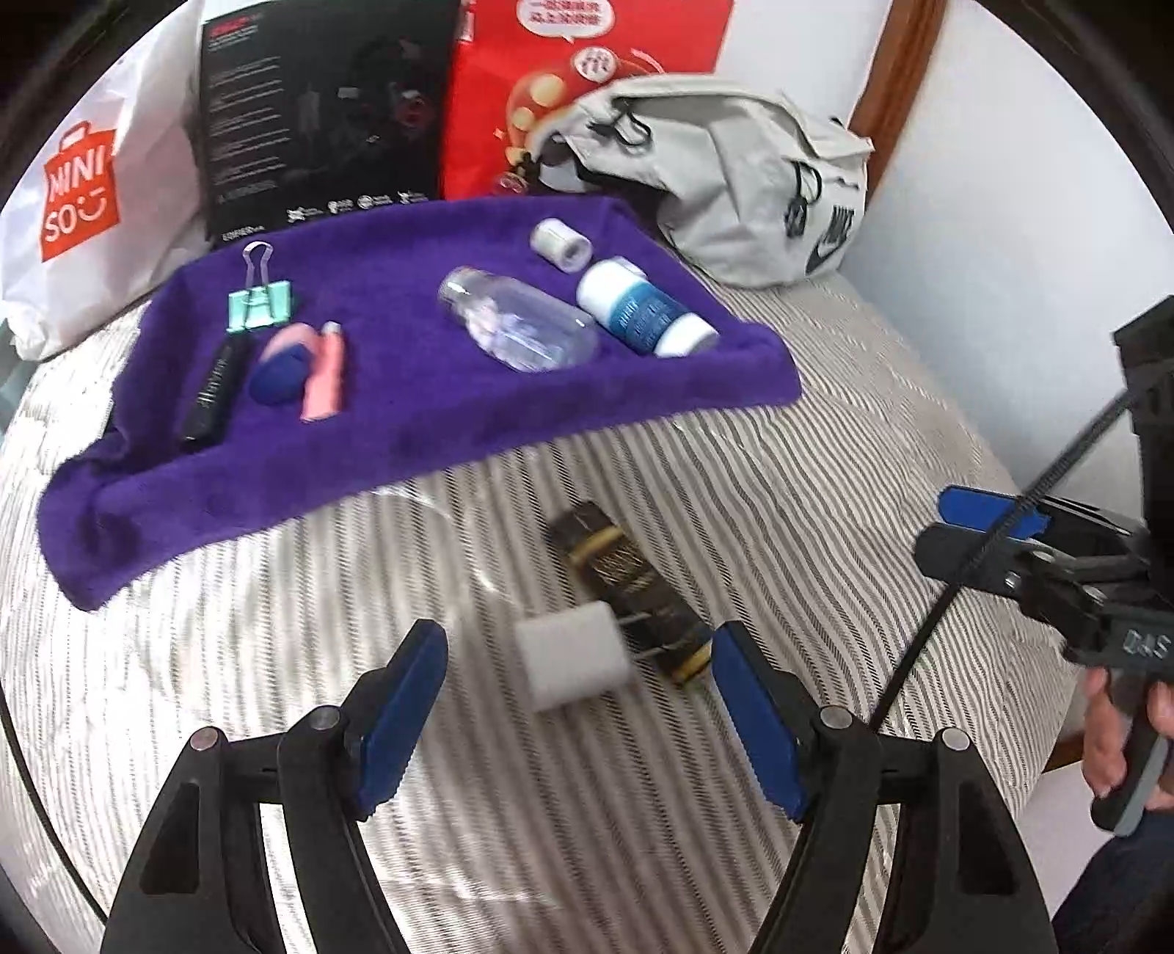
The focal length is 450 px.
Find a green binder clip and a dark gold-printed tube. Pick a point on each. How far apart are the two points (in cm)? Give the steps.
Green binder clip: pixel (257, 304), depth ≈ 19.3 cm
Dark gold-printed tube: pixel (631, 588), depth ≈ 15.5 cm
Difference across the image ≈ 25.3 cm
Depth difference = 19.3 − 15.5 = 3.8 cm
Total distance = √(difference across the image² + depth difference²) = √(25.3² + 3.8²) = 25.6 cm
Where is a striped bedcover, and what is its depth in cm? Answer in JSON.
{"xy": [660, 844], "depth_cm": 11.5}
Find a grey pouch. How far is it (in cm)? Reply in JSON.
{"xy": [734, 175], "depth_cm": 24.7}
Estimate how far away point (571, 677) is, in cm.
12.2
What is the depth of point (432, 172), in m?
0.287
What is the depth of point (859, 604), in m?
0.180
